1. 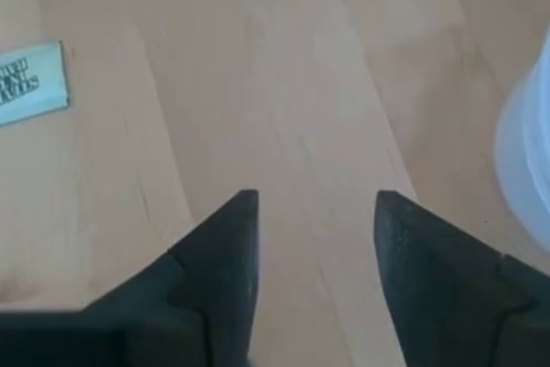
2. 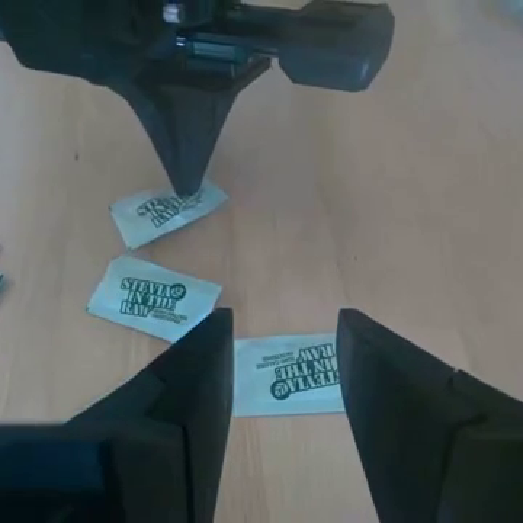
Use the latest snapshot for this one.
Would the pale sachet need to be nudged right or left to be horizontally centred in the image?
Right

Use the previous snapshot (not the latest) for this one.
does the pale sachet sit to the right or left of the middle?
Left

